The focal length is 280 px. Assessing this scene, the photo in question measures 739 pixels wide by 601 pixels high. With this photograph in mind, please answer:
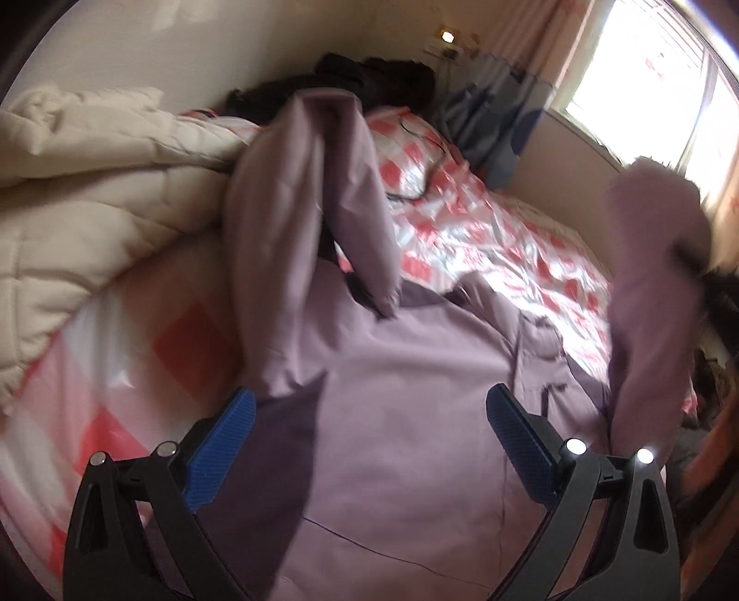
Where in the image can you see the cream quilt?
(93, 194)

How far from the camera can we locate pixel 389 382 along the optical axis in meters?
0.241

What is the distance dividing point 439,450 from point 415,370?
0.260ft

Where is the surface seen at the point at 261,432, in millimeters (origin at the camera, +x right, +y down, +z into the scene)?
(-75, 83, 168)

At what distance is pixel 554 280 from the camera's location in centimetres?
61.9

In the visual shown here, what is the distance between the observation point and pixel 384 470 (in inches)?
7.48

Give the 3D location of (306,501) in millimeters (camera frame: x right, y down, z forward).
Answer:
(-43, 127, 152)

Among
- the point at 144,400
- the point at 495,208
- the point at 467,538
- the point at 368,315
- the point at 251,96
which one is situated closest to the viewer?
the point at 144,400

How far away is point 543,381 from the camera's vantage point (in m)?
0.331

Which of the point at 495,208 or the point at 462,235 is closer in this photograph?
the point at 462,235

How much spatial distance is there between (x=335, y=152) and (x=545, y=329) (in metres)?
0.399

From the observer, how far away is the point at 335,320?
0.241 meters

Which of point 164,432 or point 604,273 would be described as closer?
point 164,432

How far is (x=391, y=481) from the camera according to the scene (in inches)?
7.33

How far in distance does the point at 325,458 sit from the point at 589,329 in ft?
2.248

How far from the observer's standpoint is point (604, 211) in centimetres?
78.8

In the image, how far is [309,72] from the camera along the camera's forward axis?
0.555 meters

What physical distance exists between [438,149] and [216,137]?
2.097ft
